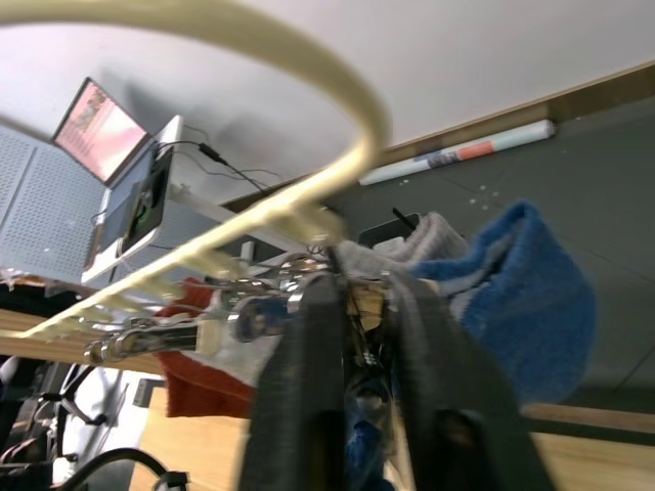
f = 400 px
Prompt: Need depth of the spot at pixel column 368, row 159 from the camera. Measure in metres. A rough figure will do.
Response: about 0.09 m

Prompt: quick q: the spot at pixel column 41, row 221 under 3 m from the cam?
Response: yep

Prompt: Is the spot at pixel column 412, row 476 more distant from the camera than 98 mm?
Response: nope

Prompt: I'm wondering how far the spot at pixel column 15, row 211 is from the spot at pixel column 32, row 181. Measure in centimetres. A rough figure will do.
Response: about 12 cm

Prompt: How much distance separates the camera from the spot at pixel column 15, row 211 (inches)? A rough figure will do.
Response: about 56 in

